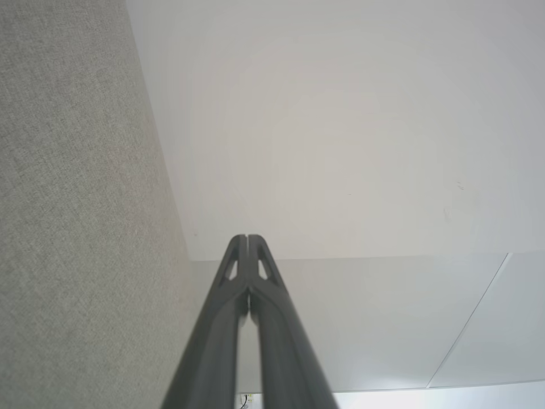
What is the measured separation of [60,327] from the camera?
16.4 cm

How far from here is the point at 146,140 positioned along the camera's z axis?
0.306 meters

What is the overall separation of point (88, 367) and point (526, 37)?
0.695m

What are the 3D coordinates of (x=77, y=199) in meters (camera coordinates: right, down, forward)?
(-0.133, -0.003, 0.180)

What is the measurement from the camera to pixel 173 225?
0.393 metres

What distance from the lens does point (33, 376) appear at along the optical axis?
14.5 cm

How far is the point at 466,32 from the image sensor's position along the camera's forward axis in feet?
1.435

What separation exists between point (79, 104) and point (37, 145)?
5.3cm

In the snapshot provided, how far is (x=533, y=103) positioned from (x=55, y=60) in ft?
2.238

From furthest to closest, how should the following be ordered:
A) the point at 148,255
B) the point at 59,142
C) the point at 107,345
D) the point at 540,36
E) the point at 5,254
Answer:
the point at 540,36 > the point at 148,255 > the point at 107,345 > the point at 59,142 > the point at 5,254

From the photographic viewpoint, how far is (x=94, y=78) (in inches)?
8.11

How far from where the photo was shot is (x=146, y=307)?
0.280 meters

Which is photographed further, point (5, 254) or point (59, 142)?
point (59, 142)

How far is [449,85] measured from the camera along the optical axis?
0.484m

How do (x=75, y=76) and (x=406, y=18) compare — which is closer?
(x=75, y=76)

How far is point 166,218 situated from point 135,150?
0.365 ft

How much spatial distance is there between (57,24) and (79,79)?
36mm

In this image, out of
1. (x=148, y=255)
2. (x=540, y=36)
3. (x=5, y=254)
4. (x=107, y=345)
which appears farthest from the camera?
(x=540, y=36)

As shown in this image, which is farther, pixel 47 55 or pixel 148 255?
pixel 148 255

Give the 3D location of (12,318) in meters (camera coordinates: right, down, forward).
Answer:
(-0.135, 0.060, 0.132)

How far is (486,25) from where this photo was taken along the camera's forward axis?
42.9 centimetres

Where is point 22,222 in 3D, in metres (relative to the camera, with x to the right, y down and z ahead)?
(-0.134, 0.010, 0.137)
